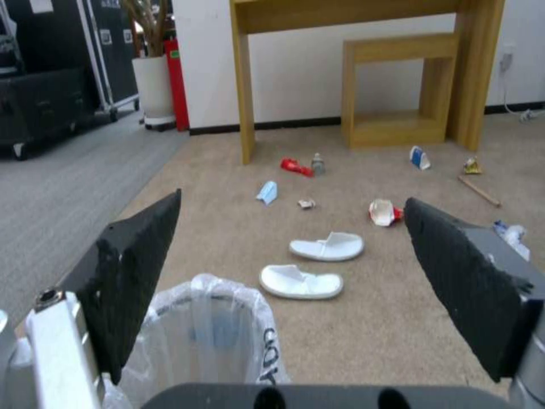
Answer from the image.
At its longest, the slipper at (286, 282) measures roughly ten inches.
The direct distance between the slipper at (286, 282) and the trash bin at (209, 330) works out to sixteen inches.
Of the garbage at (383, 213) and the trash bin at (209, 330), the one with the larger depth is the garbage.
